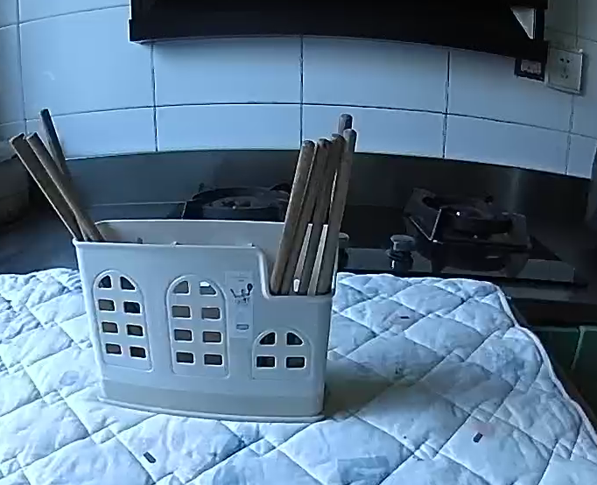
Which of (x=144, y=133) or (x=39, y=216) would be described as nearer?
(x=39, y=216)

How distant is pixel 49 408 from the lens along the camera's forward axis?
0.406 metres

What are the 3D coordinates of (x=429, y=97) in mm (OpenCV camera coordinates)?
(301, -343, 1195)

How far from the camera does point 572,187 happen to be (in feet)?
4.029

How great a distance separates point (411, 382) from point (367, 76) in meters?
0.872

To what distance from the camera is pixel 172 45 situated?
1.152 meters

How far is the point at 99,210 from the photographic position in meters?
1.177

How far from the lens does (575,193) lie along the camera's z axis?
4.033 ft

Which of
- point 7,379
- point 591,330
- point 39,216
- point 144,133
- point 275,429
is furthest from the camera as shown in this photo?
point 144,133

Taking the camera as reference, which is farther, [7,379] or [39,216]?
[39,216]

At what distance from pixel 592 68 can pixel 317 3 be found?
0.684m

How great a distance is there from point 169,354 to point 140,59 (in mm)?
953

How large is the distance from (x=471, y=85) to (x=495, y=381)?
896mm

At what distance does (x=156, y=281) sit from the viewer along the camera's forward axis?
0.380m

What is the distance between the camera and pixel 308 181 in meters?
0.311

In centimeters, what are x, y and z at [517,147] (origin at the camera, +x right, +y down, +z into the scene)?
(52.7, -25.0, 122.5)

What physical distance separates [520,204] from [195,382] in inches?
41.60

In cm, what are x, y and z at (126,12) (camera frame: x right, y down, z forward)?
(-37.0, -54.8, 112.2)

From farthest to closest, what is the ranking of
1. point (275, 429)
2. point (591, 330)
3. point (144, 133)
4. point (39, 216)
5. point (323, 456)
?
point (144, 133) > point (39, 216) > point (591, 330) > point (275, 429) > point (323, 456)

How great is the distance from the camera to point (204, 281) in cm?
37.7

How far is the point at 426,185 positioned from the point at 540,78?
1.318 feet

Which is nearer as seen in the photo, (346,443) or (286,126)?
(346,443)

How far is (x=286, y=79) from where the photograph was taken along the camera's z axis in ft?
3.886
